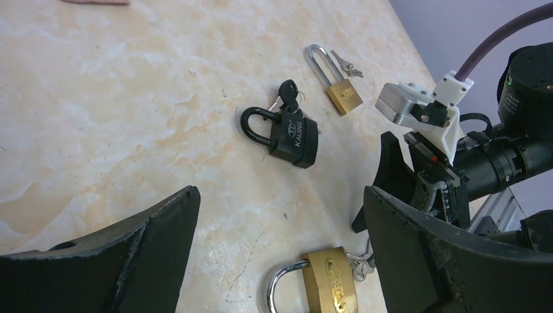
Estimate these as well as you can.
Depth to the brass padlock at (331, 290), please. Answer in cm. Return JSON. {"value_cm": 26.5}
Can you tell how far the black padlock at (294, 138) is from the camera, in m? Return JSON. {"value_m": 0.301}
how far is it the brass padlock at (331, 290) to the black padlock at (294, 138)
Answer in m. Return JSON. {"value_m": 0.154}
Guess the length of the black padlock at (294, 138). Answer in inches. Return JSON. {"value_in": 3.5}
